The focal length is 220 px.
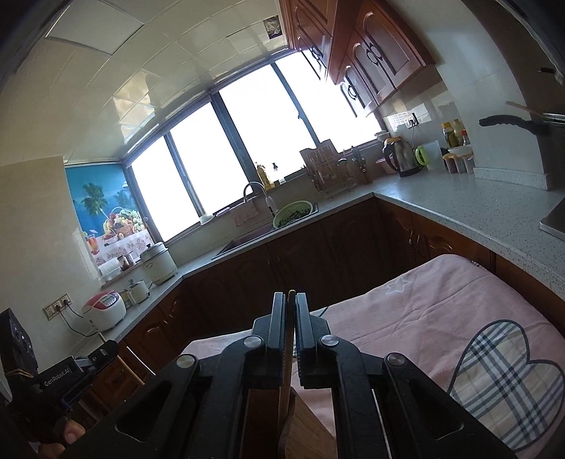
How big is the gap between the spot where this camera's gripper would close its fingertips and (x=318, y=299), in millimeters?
1360

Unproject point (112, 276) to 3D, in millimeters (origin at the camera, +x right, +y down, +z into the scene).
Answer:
(-1451, 288, 1357)

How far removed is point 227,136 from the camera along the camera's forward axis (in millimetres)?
1869

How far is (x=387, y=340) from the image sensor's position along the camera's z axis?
303mm

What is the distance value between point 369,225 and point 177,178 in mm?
1944

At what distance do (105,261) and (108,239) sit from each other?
227mm

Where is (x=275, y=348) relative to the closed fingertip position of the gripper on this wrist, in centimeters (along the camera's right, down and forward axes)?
(-0.6, 0.4, -5.3)

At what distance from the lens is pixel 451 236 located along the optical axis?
478mm

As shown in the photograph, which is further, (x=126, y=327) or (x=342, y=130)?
(x=342, y=130)

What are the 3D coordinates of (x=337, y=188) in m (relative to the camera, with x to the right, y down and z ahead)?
(0.377, -0.407, 1.570)

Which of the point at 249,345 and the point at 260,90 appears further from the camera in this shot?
the point at 260,90

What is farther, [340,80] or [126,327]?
[340,80]

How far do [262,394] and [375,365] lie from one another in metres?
0.134

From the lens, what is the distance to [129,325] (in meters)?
0.898

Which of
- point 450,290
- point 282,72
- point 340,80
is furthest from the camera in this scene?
point 282,72

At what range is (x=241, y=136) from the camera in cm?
187.1

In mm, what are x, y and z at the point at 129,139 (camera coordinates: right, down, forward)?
(-1744, -1139, 1728)

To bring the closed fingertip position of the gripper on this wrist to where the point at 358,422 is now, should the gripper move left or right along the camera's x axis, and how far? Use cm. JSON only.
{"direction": "right", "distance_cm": 1.8}

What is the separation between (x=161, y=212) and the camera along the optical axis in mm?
2182

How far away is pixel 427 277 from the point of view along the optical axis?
0.382 meters

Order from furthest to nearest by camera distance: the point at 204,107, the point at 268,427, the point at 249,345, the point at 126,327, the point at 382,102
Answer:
the point at 204,107
the point at 382,102
the point at 126,327
the point at 268,427
the point at 249,345

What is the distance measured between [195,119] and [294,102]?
1.033 meters

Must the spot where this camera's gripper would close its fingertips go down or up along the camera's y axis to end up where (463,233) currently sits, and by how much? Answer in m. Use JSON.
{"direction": "up", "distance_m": 0.056}

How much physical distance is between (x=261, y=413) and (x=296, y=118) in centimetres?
207.5

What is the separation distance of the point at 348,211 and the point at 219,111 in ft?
5.293

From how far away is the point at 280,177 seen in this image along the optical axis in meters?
1.811

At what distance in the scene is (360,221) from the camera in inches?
48.48
